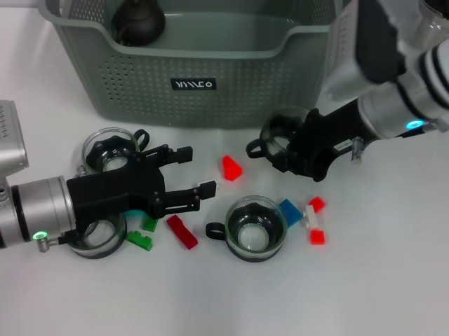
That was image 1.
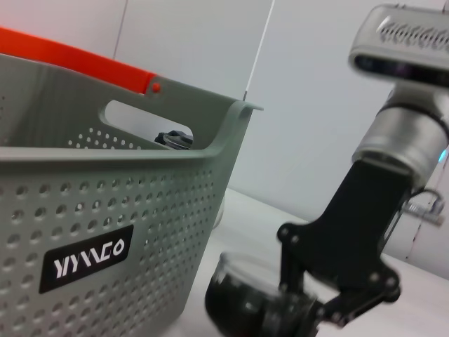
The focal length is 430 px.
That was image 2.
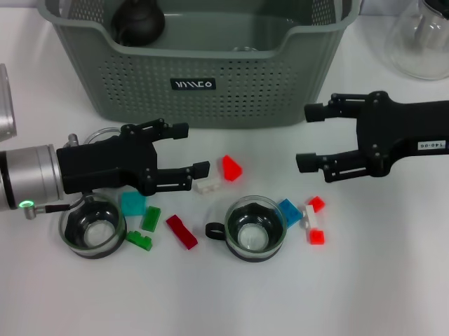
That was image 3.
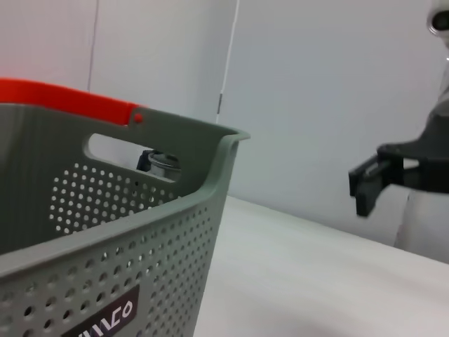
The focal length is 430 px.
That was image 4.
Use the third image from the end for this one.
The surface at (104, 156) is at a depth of 18 cm.
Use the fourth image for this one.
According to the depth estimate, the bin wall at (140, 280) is 23 cm from the camera.
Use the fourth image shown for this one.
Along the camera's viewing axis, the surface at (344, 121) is 82 cm out.
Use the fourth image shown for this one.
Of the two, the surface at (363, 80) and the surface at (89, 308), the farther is the surface at (363, 80).
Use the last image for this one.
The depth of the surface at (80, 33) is 50 cm.
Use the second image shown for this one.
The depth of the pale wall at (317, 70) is 83 cm.
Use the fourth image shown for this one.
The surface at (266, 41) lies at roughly 85 cm from the camera.
